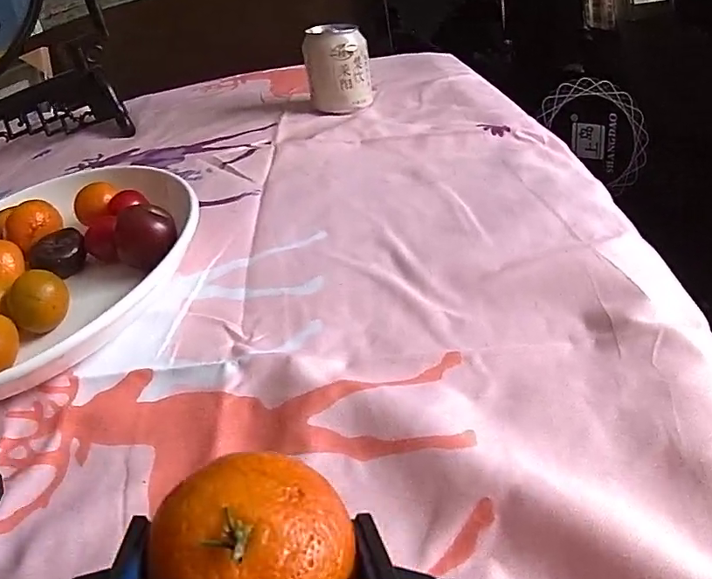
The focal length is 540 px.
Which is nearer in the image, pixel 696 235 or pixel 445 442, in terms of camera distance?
pixel 445 442

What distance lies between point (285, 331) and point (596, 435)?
0.499 feet

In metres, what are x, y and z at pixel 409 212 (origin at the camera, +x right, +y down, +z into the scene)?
(0.035, -0.049, 0.343)

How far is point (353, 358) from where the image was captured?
24.3cm

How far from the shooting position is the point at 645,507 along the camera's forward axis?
16.1cm

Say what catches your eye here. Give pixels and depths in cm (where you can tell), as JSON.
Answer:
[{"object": "orange", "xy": [252, 554], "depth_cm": 8.7}, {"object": "white plate", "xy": [168, 252]}]

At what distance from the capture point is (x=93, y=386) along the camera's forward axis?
0.239 m

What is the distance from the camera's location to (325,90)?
20.67 inches

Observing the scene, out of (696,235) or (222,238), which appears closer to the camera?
(222,238)

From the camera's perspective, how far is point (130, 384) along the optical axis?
23.9 centimetres

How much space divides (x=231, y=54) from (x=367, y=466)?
3.965ft

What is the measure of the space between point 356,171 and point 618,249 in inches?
7.75

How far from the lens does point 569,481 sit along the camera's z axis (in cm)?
17.3

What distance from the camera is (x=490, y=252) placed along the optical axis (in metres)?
0.297

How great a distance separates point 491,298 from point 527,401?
0.068 m

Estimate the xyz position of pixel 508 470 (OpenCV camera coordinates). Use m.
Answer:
(0.056, 0.061, 0.178)

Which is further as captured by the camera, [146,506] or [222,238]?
[222,238]

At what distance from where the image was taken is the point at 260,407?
8.59 inches
